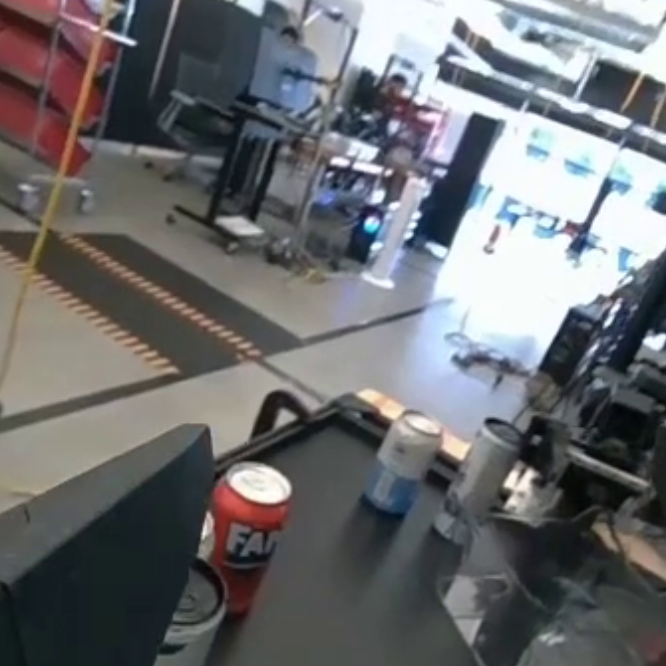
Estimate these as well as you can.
Query: From the wrist camera's view, if the gripper slides right, is it moving toward or away from the red can at [253, 488]?
Result: away from
Query: Is nudging the red can at [253, 488] to the right in the camera frame the way to close the gap between it and the gripper?
Result: yes
Query: To bring the slim grey-white can at [201, 607] and the gripper together by moving only the slim grey-white can at [201, 607], which way should it go in the camera view: right or left?
Result: right
Query: Discarding the one that sits lower in the picture, which of the red can at [253, 488] or the slim grey-white can at [201, 607] is kept?
Result: the red can
Query: After flipping this image so top swaps with bottom, is the slim grey-white can at [201, 607] on the left or right?
Result: left
